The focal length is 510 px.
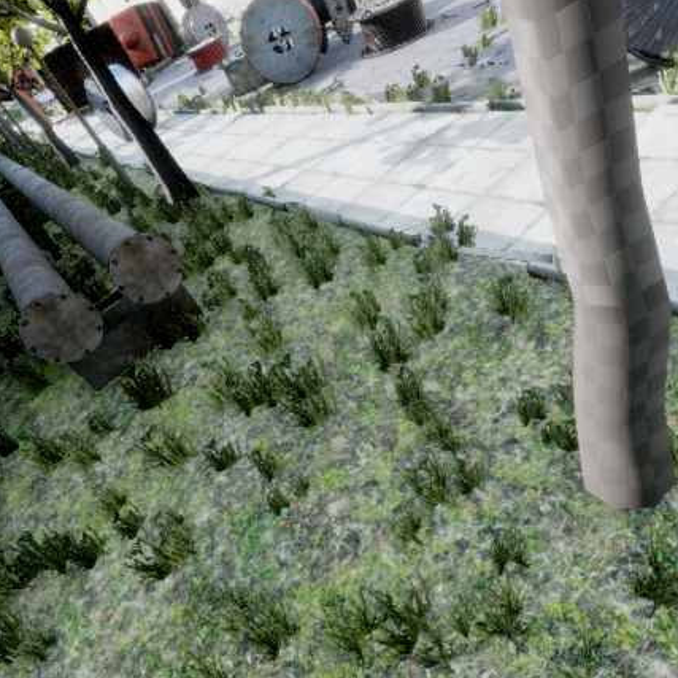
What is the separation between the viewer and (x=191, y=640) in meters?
3.29

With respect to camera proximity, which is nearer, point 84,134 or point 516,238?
point 516,238

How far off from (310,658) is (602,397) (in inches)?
87.0

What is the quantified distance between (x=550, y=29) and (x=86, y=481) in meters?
5.24

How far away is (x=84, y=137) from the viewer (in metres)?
23.6

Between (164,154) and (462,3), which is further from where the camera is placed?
(462,3)

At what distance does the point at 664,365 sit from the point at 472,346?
1981 mm

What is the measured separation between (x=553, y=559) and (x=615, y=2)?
2.56 metres

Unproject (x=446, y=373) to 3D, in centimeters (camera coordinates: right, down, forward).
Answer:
(90, 30, 412)

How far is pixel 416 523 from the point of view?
10.3 ft

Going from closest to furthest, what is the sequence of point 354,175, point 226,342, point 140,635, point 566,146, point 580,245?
point 566,146 < point 580,245 < point 140,635 < point 226,342 < point 354,175

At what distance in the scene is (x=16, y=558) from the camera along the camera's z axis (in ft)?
13.9

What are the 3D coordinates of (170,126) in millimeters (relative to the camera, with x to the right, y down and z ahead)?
(-5287, -6715, 17227)

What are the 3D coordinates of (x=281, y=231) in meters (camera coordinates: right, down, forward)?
(-0.75, -1.45, 7.16)

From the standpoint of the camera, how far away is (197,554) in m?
3.80

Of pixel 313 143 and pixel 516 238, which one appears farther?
pixel 313 143

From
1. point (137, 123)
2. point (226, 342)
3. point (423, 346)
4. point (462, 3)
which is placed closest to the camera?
point (423, 346)

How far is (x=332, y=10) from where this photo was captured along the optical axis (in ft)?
49.3

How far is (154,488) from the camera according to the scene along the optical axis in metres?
4.57

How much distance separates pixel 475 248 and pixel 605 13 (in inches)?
144

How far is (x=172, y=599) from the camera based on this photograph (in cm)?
360

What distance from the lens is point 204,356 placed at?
5.91m

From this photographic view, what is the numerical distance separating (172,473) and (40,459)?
177cm
